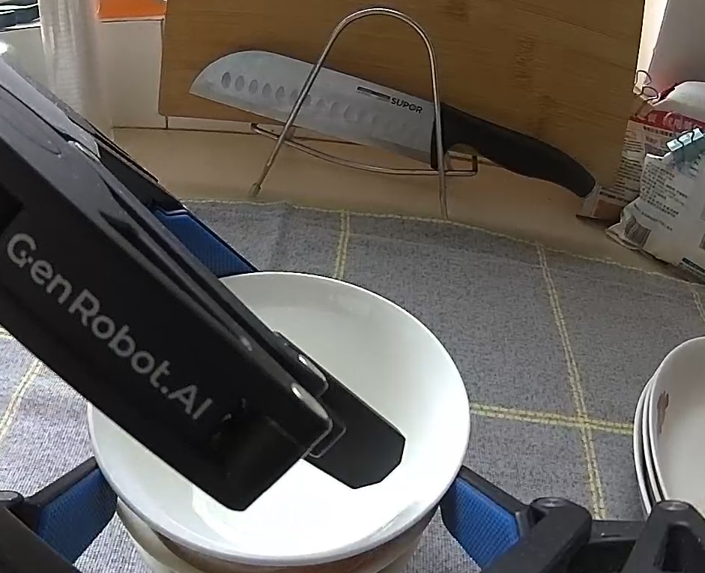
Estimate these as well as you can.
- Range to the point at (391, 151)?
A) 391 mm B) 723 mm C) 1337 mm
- A
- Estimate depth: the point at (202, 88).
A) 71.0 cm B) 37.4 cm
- B
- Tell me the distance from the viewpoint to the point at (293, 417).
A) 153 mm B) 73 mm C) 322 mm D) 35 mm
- B
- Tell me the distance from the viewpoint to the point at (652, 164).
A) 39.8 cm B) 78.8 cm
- A
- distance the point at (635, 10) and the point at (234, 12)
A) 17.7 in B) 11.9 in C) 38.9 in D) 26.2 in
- B
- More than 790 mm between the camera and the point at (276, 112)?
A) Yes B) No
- B
